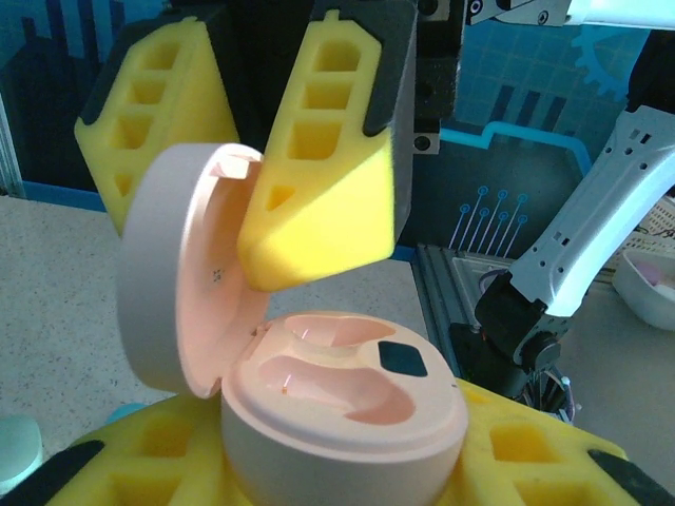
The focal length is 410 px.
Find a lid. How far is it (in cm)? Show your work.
Pixel: (191, 313)
Endpoints: (193, 144), (193, 392)
Span in the image = 392 - 144 = 248 px
Physical span ~ 4.0 cm
Distance from the camera = focal length * physical span / span in the image = 410 * 4.0 / 248 = 6.6 cm
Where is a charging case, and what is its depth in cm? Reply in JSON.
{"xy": [303, 443], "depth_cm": 5.9}
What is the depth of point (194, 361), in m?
0.06
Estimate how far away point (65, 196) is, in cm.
70.3
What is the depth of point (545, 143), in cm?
65.6
